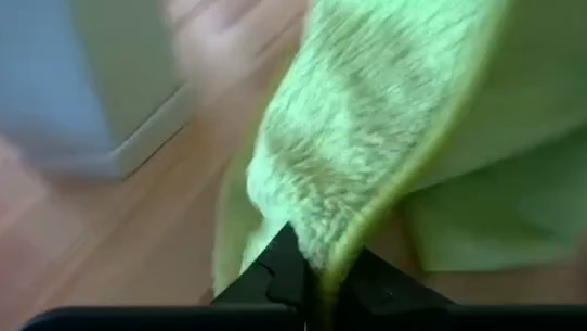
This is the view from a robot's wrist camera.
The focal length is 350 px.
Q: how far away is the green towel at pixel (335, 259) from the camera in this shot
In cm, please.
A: The range from the camera to the green towel at pixel (335, 259) is 7.4 cm.
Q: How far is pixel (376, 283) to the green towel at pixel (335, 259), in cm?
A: A string stretched from pixel (376, 283) to the green towel at pixel (335, 259) would measure 1.1 cm.
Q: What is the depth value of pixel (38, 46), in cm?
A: Looking through the camera, pixel (38, 46) is about 14.9 cm away.
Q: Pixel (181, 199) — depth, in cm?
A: As far as I can tell, pixel (181, 199) is 20.9 cm from the camera.
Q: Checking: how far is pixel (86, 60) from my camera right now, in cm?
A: Pixel (86, 60) sits 15.8 cm from the camera.
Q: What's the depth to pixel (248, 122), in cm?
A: Relative to the camera, pixel (248, 122) sits at a depth of 23.9 cm.
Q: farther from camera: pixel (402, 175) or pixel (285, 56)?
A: Of pixel (402, 175) and pixel (285, 56), the more remote from the camera is pixel (285, 56).
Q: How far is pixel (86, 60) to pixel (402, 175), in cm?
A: Between pixel (86, 60) and pixel (402, 175), the distance is 15.1 cm.
